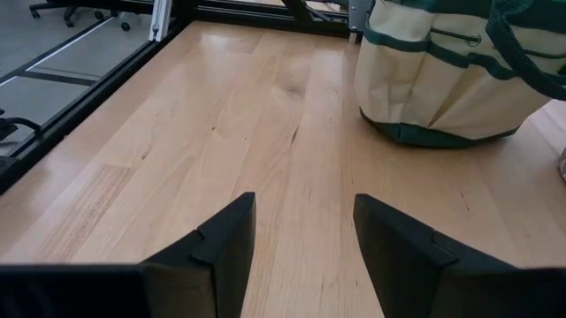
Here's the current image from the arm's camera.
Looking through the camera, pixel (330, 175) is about 27.1 centimeters away.
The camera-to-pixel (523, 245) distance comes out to 22.8 centimeters.
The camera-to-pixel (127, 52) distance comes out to 217.5 centimeters.
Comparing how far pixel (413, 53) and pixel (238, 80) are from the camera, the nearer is pixel (413, 53).
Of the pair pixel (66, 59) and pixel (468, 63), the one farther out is pixel (66, 59).
